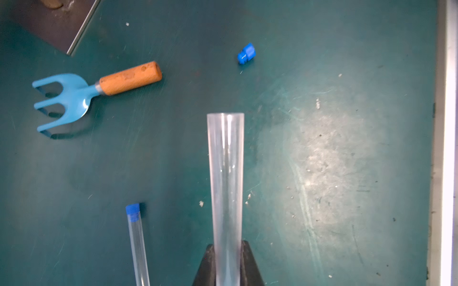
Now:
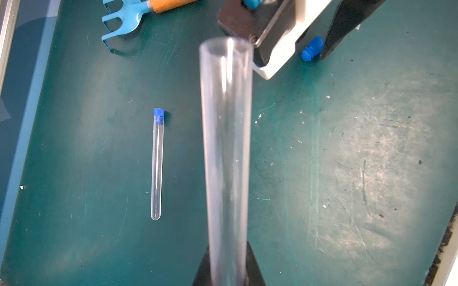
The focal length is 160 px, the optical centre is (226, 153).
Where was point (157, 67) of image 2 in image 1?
[120, 152]
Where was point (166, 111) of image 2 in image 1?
[141, 203]
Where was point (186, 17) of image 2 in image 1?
[148, 96]
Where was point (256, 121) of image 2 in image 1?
[247, 201]
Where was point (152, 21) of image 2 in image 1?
[104, 102]
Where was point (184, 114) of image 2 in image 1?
[163, 204]
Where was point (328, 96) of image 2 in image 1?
[308, 170]
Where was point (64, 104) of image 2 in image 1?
out of view
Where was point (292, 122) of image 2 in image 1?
[282, 198]
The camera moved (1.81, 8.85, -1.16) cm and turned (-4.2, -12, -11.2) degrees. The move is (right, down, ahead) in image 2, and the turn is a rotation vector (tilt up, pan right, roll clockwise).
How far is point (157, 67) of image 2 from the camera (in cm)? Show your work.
In image 1: (120, 152)
Lens distortion: small, but non-square pixels can throw off triangulation
Depth ≈ 25.9 cm
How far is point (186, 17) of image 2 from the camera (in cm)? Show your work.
In image 1: (148, 96)
Lens distortion: small, but non-square pixels can throw off triangulation
Depth ≈ 24.5 cm
